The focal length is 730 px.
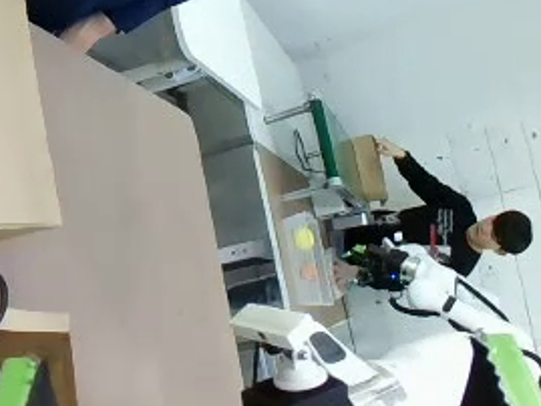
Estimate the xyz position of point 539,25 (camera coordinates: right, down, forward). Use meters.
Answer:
(1.543, -0.997, 3.880)

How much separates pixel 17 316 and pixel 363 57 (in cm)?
384.6

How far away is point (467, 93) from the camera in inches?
154.51

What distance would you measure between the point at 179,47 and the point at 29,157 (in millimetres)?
1039

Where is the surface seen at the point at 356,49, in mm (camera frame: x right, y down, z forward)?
(510, -894, 4178)

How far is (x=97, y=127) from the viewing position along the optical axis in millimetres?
872

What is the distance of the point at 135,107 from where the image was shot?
101.0 cm

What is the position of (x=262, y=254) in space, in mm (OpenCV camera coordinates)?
(-24, 160, 2267)

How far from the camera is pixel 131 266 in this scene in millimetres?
877

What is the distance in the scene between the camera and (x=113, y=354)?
2.563ft

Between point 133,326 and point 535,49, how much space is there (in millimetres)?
3585

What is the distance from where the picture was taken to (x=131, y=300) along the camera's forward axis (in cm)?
85.4

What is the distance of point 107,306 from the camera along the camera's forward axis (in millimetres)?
792

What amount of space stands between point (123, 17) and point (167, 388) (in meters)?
0.476

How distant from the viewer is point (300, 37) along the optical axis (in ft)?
13.749

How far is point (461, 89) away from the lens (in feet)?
12.919

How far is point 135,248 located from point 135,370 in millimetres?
163

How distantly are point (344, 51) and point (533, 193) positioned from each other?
136.9 cm
